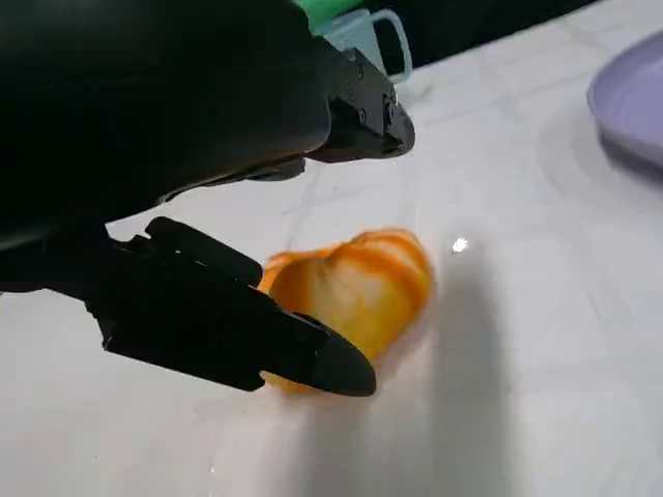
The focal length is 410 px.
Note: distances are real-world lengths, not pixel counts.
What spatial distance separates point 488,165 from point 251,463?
9.66 inches

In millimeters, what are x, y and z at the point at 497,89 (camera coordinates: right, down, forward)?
(154, -154, 387)

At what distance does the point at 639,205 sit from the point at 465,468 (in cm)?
16.6

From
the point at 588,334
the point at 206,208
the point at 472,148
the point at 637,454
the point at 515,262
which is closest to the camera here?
the point at 637,454

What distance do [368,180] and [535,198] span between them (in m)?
0.139

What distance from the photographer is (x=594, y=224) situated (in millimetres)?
215

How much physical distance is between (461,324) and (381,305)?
0.151 feet

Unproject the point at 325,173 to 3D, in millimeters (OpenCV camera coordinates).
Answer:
(-11, -73, 391)

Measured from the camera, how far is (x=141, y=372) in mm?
264

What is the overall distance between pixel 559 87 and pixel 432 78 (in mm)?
170

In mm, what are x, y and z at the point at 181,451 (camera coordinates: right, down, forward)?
(-78, 101, 202)

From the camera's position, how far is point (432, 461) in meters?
0.155

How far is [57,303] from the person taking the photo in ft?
1.301

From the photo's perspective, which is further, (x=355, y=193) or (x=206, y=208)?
(x=206, y=208)

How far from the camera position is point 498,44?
484mm

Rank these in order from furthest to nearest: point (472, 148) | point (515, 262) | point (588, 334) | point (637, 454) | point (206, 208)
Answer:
point (206, 208) → point (472, 148) → point (515, 262) → point (588, 334) → point (637, 454)

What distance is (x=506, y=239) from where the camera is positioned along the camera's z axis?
231 millimetres

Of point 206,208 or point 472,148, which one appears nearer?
point 472,148

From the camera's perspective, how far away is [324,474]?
0.167 meters

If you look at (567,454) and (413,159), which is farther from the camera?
(413,159)

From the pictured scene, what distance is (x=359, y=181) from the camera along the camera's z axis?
35.1cm

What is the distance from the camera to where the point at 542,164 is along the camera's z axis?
27.3 cm

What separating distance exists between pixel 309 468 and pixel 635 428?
12.3 centimetres
